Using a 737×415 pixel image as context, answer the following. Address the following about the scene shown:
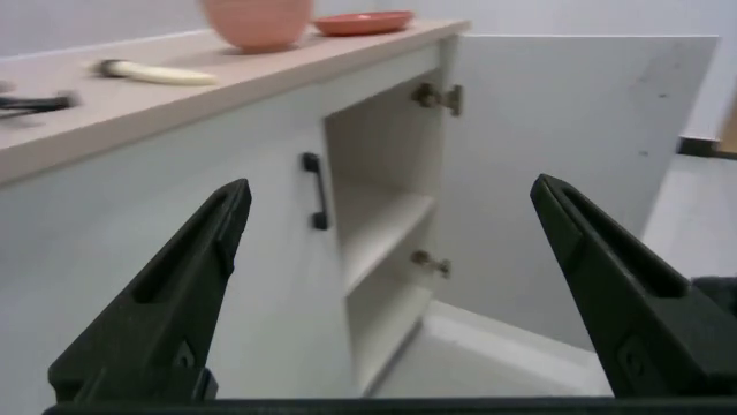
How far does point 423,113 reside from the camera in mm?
781

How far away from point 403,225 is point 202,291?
734mm

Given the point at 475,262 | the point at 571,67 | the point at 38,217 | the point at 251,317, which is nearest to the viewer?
the point at 38,217

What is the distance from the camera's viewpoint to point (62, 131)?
249 millimetres

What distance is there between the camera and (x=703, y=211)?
1.43 m

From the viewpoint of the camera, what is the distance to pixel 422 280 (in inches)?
38.89

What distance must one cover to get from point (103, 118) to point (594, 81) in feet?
2.32

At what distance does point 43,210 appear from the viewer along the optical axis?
25.5cm

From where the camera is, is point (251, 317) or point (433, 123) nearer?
point (251, 317)

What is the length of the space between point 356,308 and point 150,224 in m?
0.69

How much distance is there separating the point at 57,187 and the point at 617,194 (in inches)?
32.22

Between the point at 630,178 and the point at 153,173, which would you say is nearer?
the point at 153,173

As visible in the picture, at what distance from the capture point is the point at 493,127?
29.13 inches

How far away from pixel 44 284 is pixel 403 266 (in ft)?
2.63

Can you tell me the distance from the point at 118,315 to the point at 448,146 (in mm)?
767

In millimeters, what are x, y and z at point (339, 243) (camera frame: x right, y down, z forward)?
(-53, 63, 759)

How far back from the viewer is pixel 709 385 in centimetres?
6.7

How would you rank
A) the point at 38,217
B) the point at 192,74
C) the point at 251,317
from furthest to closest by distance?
the point at 251,317, the point at 192,74, the point at 38,217

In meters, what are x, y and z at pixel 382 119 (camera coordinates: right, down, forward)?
(0.038, -0.204, 0.830)

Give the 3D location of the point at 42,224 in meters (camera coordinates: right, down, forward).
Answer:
(-0.220, 0.008, 0.256)

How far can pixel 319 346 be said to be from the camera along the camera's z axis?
1.922 feet

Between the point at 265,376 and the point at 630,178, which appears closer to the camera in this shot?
the point at 265,376

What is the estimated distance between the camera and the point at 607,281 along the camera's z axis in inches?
3.66
